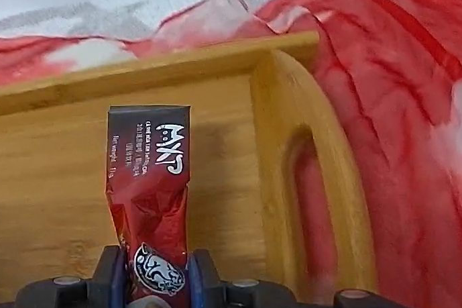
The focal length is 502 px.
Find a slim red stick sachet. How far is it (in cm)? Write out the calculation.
Pixel: (154, 180)
Edge pixels: (112, 218), (187, 217)
Size in the image = √((187 − 112)² + (218 − 217)²) = 75 px
Actual size ≈ 2.4 cm
Depth = focal length × actual size / size in the image = 502 × 2.4 / 75 = 16.1 cm
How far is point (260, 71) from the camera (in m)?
0.27
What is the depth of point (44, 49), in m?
0.41
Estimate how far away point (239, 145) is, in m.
0.24
